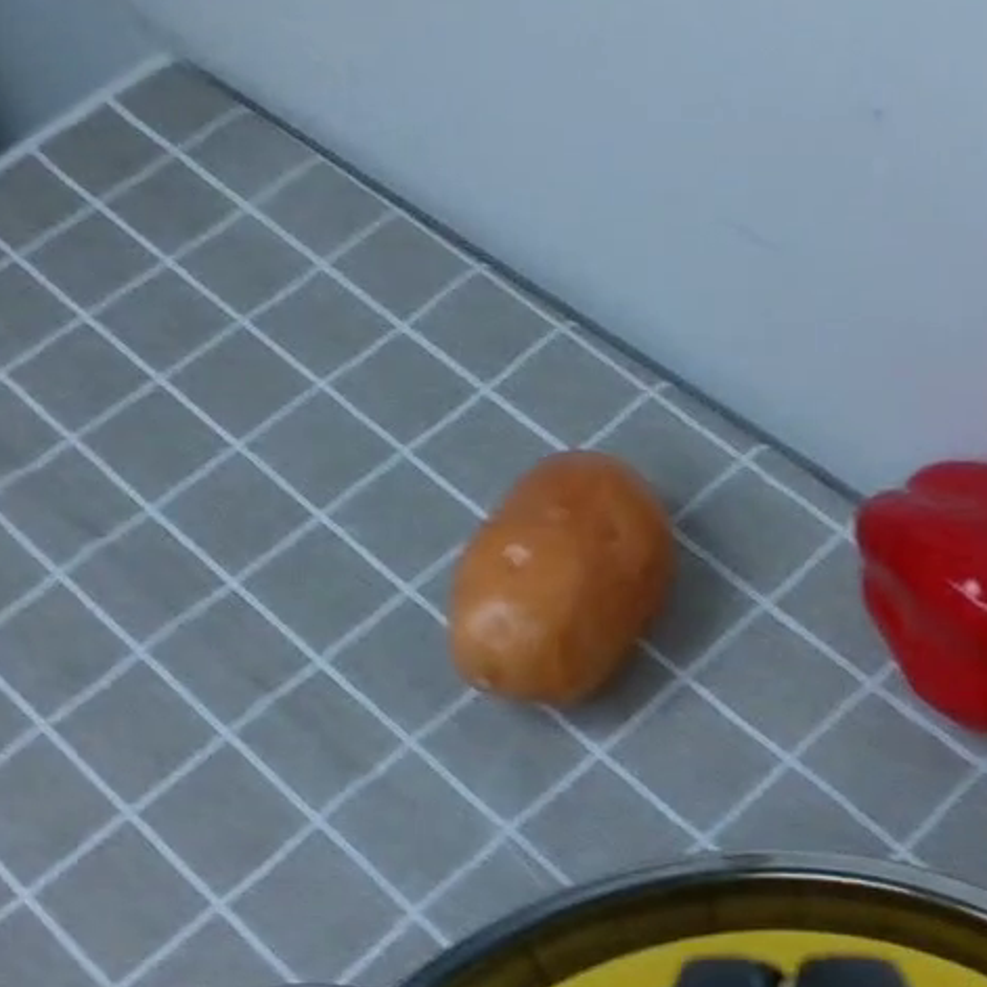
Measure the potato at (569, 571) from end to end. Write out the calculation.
True span ≈ 8.5 cm
Edge pixels: (480, 688), (640, 479)
Span in pixels = sqrt((640 - 480)^2 + (688 - 479)^2) = 263 px
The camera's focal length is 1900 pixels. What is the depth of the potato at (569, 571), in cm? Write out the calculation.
Distance from the camera = focal length * true span / span in pixels = 1900 * 8.5 / 263 = 61.4 cm
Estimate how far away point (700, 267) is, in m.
0.644
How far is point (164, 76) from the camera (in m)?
0.814
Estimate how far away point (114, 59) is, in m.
0.886
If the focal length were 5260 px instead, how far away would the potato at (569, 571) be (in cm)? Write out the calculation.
Distance from the camera = focal length * true span / span in pixels = 5260 * 8.5 / 263 = 170.0 cm
